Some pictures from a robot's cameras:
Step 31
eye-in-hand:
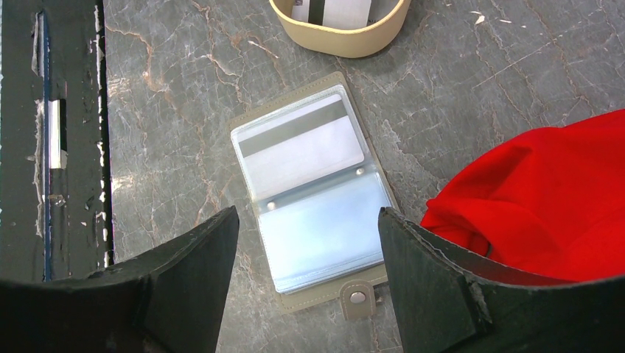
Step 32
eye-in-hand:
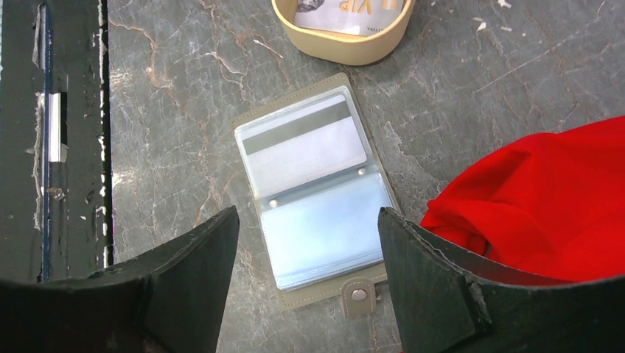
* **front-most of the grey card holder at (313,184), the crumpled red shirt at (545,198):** the crumpled red shirt
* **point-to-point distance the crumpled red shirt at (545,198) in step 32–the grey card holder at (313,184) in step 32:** 14 centimetres
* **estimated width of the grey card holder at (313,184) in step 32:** 10 centimetres
